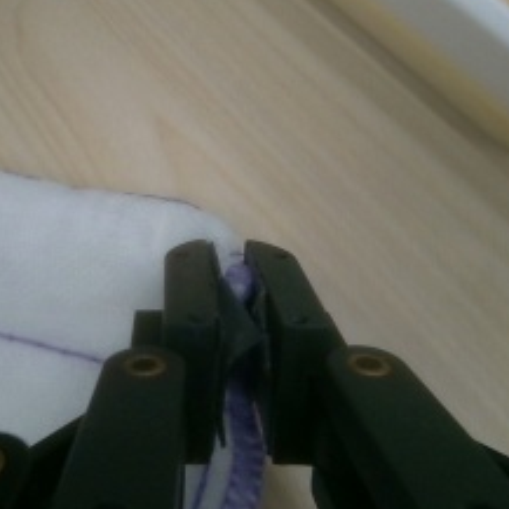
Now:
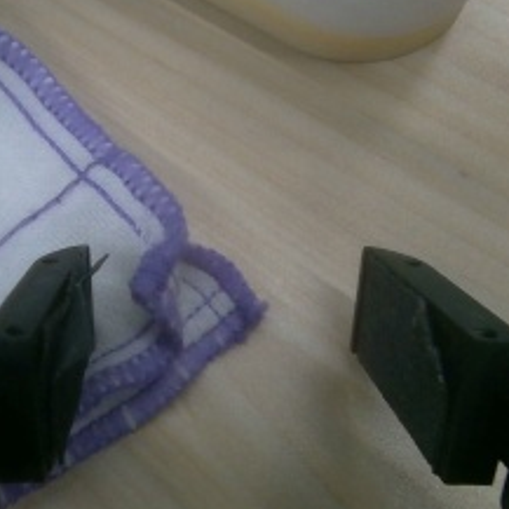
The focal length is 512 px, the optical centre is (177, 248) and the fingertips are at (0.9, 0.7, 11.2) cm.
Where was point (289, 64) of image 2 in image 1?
[481, 152]
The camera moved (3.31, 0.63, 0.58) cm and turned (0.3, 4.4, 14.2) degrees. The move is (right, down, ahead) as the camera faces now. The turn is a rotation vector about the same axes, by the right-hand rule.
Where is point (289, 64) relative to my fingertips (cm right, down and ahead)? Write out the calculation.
Same point in image 1: (481, 152)
Lens distortion: small
Corrected for the turn = (481, 152) rotated by (-0.3, -4.4, -14.2) degrees = (399, 94)
Parallax in x = 399 - 289 = 110 px
Pixels from centre = 399 - 177 = 222 px
Depth = (focal length × move right - pixels from centre × move ahead) / parallax = (512 × 3.31 - 222 × 0.58) / 110 = (1694.72 - 128.76) / 110 = 1565.96 / 110 = 14.2 cm
Right of the camera = (x - centre x) × depth / focal length = (289 - 177) × 14.2 / 512 = 3.1 cm
Down from the camera = (y - centre y) × depth / focal length = (64 - 248) × 14.2 / 512 = -5.1 cm
From the fingertips = (right, down, depth) - fingertips = (3.1, -5.1, 14.2) - (0.9, 0.7, 11.2) = (2.2, -5.8, 3.0) cm
Is that point where the fingertips would close? no
